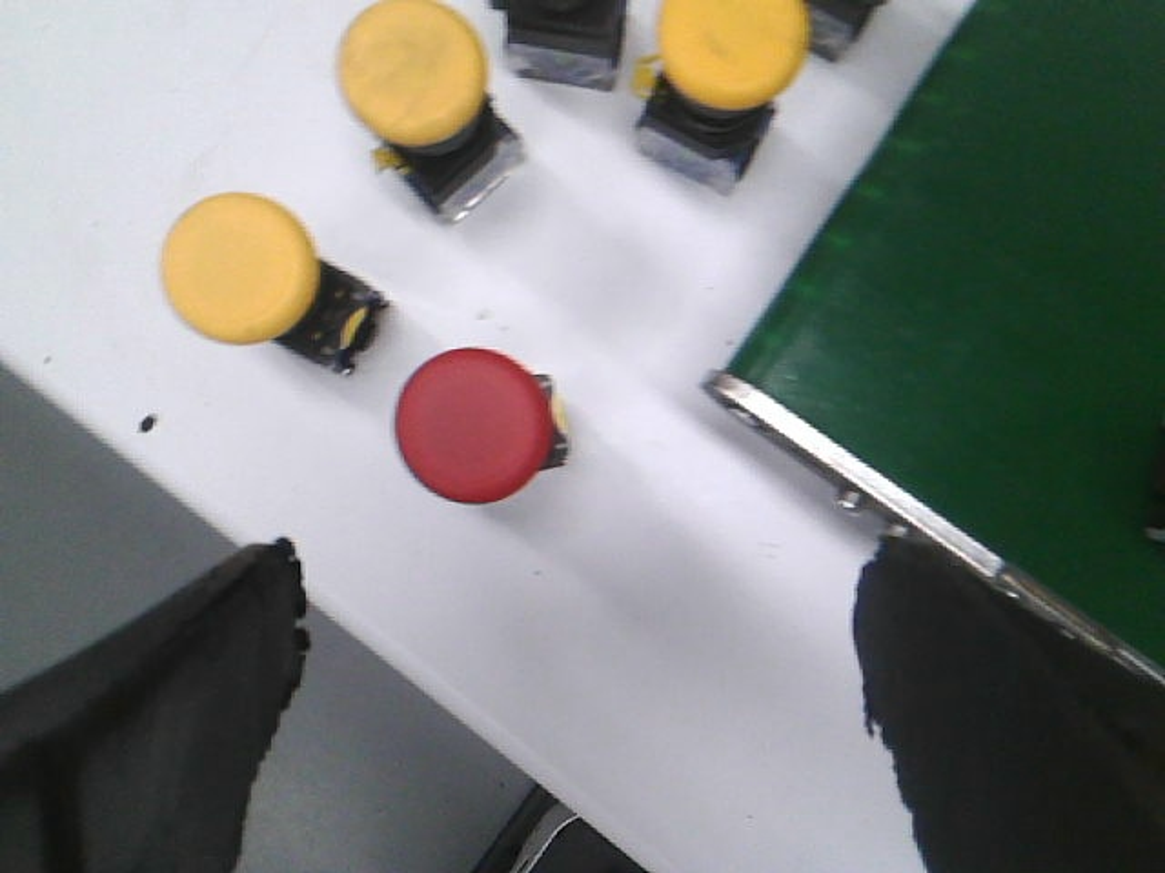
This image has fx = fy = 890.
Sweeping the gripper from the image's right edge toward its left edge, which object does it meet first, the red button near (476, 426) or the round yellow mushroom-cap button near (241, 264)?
the red button

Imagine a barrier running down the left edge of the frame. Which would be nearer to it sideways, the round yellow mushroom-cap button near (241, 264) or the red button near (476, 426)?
the round yellow mushroom-cap button

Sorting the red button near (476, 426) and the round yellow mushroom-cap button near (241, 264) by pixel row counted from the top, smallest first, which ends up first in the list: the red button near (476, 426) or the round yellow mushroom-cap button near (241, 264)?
the round yellow mushroom-cap button

